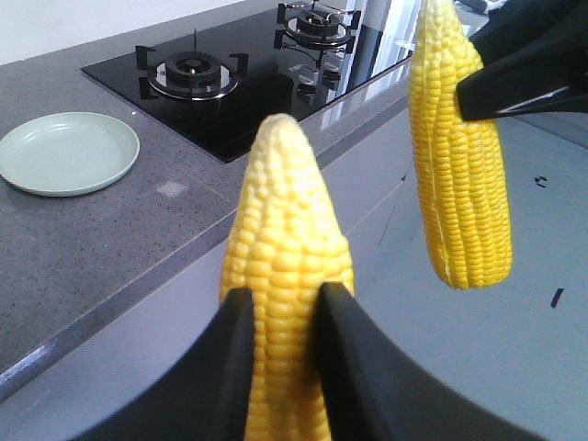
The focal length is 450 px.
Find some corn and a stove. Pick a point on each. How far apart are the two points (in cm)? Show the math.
Corn: at (288, 247), depth ~ 11.3 cm
Stove: at (288, 59), depth ~ 100.3 cm
Gap across the image ~ 33.0 cm
Depth gap = 100.3 - 11.3 = 89.0 cm
Total distance = sqrt(gap across the image**2 + depth gap**2) = sqrt(33.0**2 + 89.0**2) = 94.9 cm
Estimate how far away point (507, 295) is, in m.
1.768
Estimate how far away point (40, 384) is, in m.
0.499
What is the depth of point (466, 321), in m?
1.652
